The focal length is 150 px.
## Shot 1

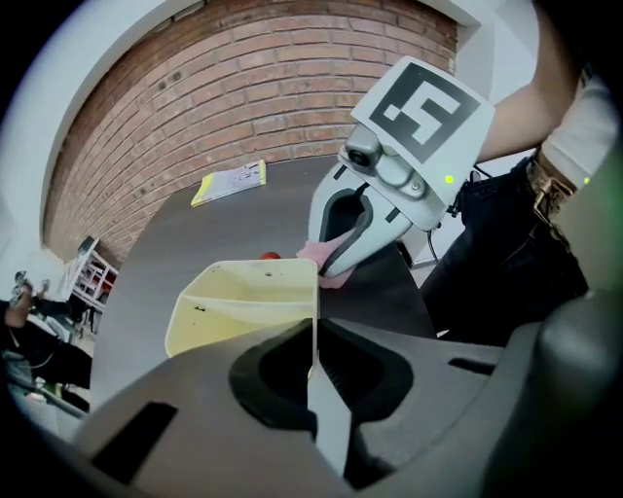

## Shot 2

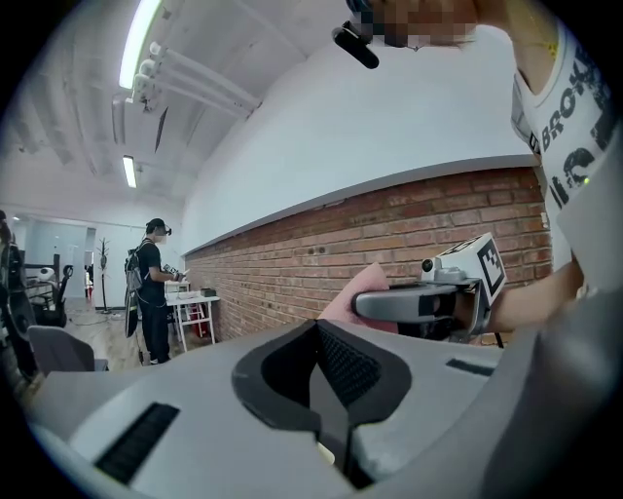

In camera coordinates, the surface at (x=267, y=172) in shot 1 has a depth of 0.484 meters.
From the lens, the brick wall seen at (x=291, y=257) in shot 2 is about 0.908 meters away.
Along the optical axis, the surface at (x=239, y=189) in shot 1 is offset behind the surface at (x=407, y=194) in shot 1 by 0.322 meters.
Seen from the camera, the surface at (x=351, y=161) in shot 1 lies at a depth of 0.116 meters.
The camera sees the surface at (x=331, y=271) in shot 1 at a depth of 0.148 meters.
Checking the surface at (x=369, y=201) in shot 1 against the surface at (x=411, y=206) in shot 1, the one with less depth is the surface at (x=411, y=206) in shot 1.
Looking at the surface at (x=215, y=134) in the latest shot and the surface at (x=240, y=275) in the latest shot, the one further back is the surface at (x=215, y=134) in the latest shot.
